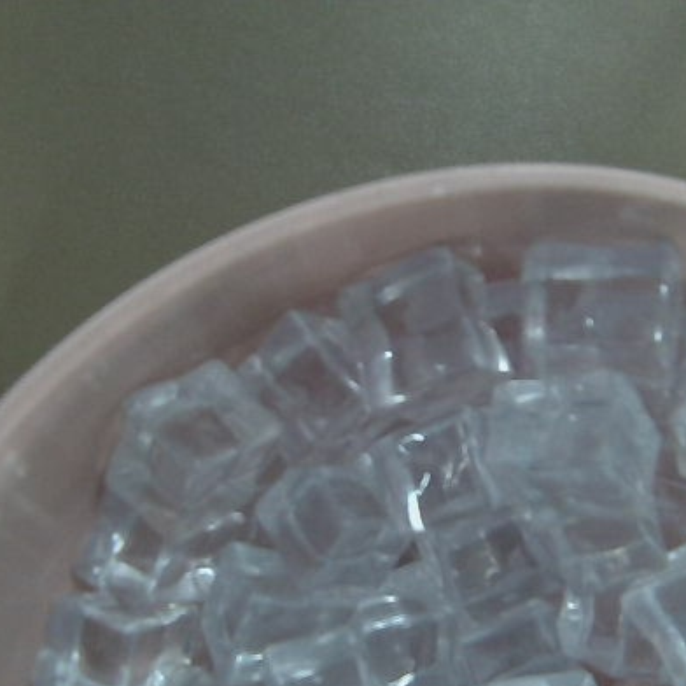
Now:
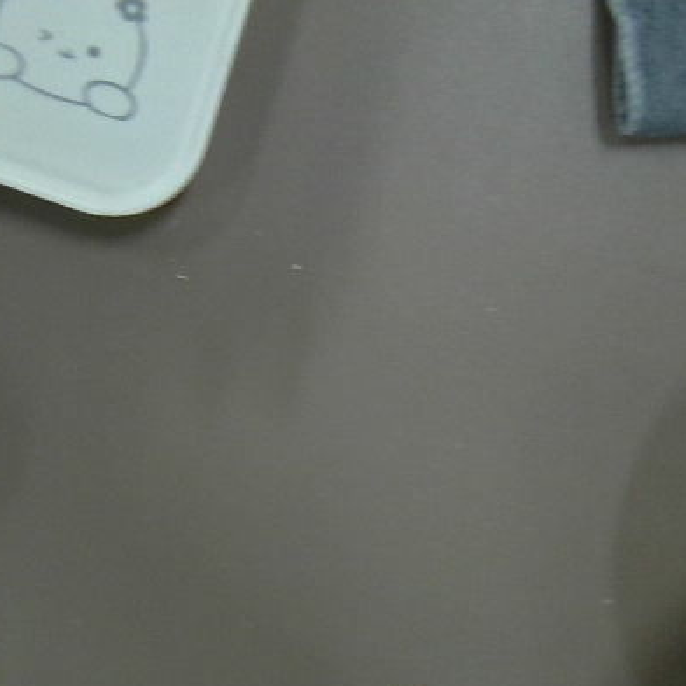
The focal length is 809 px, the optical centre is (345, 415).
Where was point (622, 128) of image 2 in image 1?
out of view
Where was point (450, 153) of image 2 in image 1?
out of view
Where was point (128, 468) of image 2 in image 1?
out of view
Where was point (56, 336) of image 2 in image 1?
out of view
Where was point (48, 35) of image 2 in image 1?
out of view
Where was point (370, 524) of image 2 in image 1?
out of view
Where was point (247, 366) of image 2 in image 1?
out of view
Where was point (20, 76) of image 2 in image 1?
out of view
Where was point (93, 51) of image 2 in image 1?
out of view
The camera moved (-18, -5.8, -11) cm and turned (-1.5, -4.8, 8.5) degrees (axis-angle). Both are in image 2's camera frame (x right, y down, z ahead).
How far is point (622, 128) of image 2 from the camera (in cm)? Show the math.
Same point in image 1: out of view, so can't triangulate
Depth by eye ≈ 29.9 cm
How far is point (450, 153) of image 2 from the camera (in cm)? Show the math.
Same point in image 1: out of view, so can't triangulate
Depth by eye ≈ 30.0 cm
